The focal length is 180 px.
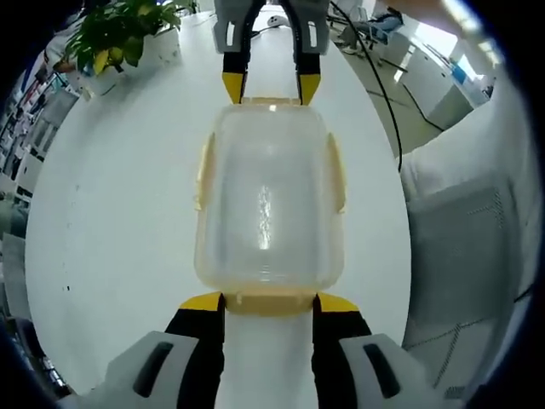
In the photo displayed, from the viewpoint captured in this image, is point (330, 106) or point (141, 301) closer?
point (141, 301)

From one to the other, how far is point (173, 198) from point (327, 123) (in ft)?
0.807

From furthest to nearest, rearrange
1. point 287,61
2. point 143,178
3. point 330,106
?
point 287,61 > point 330,106 > point 143,178

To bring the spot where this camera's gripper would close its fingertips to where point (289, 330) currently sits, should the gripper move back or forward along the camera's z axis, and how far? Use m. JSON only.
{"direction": "forward", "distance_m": 0.040}

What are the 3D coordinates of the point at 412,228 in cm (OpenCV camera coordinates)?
(21.2, 2.6, 20.5)

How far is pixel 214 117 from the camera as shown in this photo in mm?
246

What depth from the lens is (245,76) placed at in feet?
0.443

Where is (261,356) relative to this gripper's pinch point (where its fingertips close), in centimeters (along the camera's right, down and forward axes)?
(-0.8, 11.3, 3.0)

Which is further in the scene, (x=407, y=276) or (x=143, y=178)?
(x=143, y=178)

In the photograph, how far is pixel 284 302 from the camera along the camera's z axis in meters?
0.103

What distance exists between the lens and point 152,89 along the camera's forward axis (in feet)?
0.937

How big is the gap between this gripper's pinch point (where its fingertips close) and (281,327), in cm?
8.7

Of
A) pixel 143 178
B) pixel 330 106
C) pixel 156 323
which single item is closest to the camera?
pixel 156 323

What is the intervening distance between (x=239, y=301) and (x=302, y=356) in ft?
0.435

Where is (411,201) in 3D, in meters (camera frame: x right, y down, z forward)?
(0.212, -0.014, 0.208)

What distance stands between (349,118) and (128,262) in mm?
398

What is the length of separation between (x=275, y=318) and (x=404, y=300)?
0.579 feet

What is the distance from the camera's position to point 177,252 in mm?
188

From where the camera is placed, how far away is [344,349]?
50 millimetres

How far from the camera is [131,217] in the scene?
0.651ft

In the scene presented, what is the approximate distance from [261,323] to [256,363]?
56 mm

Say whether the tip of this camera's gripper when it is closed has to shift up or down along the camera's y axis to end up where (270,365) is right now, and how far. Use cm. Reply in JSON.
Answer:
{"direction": "down", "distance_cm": 12.6}

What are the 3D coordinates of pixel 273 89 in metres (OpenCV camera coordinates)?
(0.007, -0.216, 0.267)

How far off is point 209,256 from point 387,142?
0.311 m

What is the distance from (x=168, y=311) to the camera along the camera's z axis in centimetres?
16.6

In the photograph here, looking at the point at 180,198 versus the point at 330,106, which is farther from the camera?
the point at 330,106

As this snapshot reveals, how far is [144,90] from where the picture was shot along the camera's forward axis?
28.8 cm
